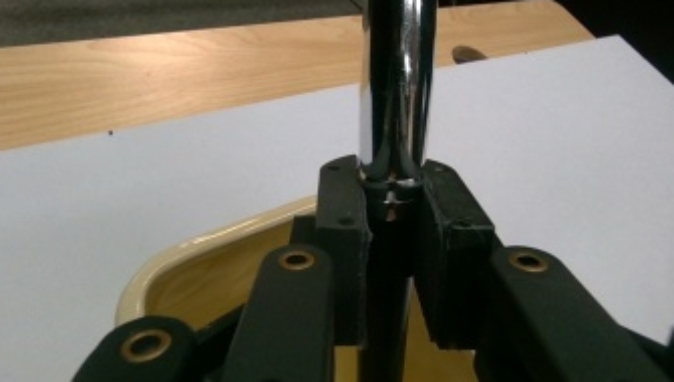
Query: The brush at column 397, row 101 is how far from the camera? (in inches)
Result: 3.5 inches.
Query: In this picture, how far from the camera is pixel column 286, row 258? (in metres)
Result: 0.075 metres.
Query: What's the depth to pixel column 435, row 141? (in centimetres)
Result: 33.6 centimetres.
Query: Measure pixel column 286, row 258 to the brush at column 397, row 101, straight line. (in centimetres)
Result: 3.9 centimetres.
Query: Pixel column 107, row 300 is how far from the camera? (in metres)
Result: 0.202 metres.
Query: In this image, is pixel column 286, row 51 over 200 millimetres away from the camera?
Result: Yep.
